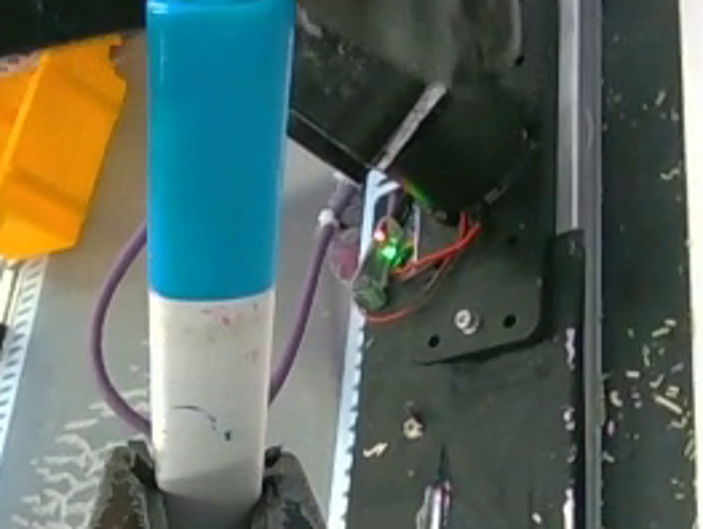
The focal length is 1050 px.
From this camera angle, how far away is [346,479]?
48.7 centimetres

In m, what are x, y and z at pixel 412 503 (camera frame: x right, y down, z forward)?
(0.026, 0.104, 0.451)

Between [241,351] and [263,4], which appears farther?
[241,351]

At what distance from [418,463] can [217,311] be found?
367 millimetres

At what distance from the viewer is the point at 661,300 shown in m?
0.43

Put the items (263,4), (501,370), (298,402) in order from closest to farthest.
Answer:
(263,4)
(501,370)
(298,402)

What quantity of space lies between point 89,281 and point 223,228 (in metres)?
0.67

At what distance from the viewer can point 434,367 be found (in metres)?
0.48

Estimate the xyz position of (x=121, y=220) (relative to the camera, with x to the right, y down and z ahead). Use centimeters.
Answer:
(-16.8, -3.2, 75.1)

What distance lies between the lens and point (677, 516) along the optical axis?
0.39m

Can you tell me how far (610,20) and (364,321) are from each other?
18.5 cm

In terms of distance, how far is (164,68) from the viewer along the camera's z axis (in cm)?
8.9

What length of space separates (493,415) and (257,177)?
364 mm

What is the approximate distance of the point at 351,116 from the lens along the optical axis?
416mm

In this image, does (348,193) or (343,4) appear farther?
(348,193)

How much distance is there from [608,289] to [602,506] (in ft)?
0.31

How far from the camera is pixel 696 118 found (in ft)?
1.47

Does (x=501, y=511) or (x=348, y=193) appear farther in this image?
(x=348, y=193)

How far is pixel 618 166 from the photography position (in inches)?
18.94

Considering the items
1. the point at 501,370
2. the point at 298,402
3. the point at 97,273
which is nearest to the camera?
the point at 501,370

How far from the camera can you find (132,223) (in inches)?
29.09

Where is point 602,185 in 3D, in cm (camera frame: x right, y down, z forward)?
(11.0, -3.4, 48.3)

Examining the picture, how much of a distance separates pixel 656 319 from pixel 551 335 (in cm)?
4.1
